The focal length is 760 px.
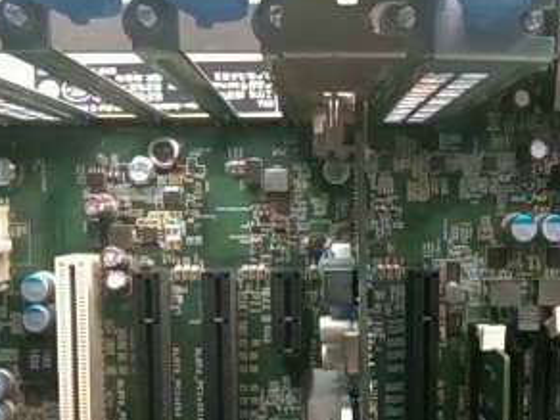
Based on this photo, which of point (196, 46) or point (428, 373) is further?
point (428, 373)

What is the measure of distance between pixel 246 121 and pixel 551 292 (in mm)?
106

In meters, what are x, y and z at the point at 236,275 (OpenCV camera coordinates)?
(-0.013, 0.020, 0.231)

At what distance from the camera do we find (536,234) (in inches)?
8.77

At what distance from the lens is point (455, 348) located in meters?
0.228

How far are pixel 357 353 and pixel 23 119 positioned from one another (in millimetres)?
118

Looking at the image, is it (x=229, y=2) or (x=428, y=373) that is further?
(x=428, y=373)

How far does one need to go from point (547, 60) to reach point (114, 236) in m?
0.148

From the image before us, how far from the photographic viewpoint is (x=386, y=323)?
229 mm

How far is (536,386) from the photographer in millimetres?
224

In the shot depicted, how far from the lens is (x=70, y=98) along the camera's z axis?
190 millimetres

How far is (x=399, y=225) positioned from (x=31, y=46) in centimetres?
13.3

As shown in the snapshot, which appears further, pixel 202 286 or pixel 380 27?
pixel 202 286

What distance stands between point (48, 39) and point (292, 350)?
5.13 inches

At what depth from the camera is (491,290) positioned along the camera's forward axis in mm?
226

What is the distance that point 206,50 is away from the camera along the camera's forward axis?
12.5cm

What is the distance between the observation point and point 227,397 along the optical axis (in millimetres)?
230

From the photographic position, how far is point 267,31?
120mm

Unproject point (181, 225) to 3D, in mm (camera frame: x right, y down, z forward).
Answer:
(-29, 5, 232)

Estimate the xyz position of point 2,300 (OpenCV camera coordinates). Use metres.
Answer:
(-0.083, 0.027, 0.234)
